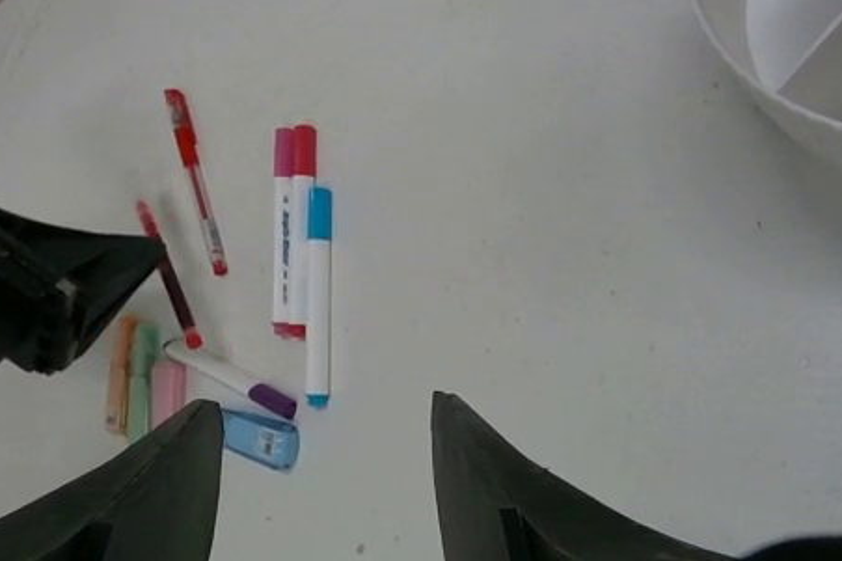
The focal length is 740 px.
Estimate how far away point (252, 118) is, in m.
0.47
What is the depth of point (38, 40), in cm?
67.5
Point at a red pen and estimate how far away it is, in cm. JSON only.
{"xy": [181, 116], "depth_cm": 50.8}
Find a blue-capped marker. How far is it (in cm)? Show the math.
Pixel: (321, 198)
Endpoints: (317, 407), (320, 187)
Size in pixels = sqrt((320 - 317)^2 + (407 - 187)^2) = 220 px
Physical size: about 12.3 cm
Depth = focal length * physical size / size in pixels = 740 * 12.3 / 220 = 41.4 cm
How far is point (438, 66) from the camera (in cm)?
37.6
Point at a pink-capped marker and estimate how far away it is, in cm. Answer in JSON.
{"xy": [284, 138], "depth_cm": 43.4}
